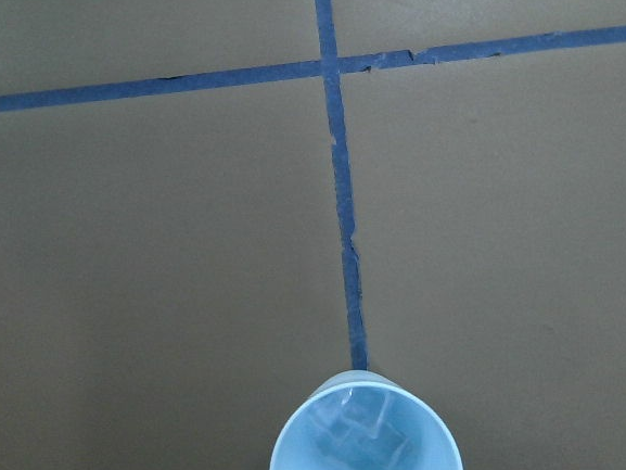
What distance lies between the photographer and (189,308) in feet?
0.959

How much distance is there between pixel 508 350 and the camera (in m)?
0.281

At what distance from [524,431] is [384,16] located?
25.2 centimetres

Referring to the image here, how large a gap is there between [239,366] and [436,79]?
7.99 inches

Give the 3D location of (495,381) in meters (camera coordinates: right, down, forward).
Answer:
(0.102, 0.082, 0.280)

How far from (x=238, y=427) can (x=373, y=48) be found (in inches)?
9.22

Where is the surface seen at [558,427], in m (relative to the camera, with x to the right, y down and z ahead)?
(0.137, 0.107, 0.277)

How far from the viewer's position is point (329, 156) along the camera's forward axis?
0.295 metres

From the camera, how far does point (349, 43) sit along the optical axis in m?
0.299

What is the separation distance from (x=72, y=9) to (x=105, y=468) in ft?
0.900

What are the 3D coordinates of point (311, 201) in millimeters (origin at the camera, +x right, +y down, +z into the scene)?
(-1, -20, 293)

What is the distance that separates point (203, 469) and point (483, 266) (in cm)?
19.6

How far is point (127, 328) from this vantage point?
0.293 metres

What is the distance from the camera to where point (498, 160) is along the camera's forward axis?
29.0 cm

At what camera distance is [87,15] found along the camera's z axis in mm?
309

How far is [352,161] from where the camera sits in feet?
0.965

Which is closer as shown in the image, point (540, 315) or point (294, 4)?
point (540, 315)

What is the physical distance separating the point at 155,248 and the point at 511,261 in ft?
0.676

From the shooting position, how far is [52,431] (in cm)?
29.0

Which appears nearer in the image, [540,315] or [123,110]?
[540,315]
